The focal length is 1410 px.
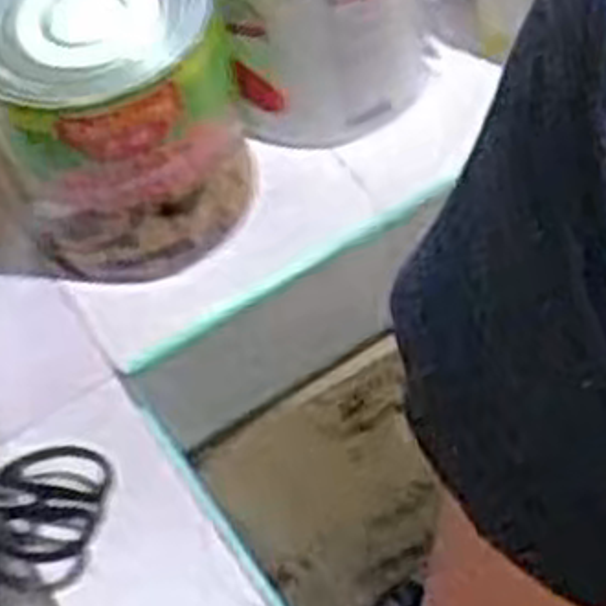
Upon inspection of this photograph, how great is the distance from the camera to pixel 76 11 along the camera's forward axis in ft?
2.650

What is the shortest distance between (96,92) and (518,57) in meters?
0.498

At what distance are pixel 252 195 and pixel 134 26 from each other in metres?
0.145

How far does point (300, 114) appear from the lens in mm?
916

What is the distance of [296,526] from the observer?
1.242 meters

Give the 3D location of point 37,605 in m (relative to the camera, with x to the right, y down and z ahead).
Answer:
(-0.144, 0.163, 0.782)

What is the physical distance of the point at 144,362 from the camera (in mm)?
878

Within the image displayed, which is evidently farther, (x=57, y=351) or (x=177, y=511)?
(x=57, y=351)

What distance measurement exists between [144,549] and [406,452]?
460mm

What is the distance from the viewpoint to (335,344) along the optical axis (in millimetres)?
983

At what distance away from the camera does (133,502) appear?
0.790m

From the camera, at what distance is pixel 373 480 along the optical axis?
1.253 metres

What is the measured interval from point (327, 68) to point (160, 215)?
0.472ft

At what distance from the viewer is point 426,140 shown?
945mm

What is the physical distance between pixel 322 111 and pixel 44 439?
0.909 feet

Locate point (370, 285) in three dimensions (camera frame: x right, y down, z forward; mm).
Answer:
(45, -12, 951)

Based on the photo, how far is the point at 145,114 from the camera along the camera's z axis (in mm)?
775

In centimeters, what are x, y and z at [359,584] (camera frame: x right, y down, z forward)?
(5.0, 25.0, 129.4)

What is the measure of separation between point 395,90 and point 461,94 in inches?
2.28
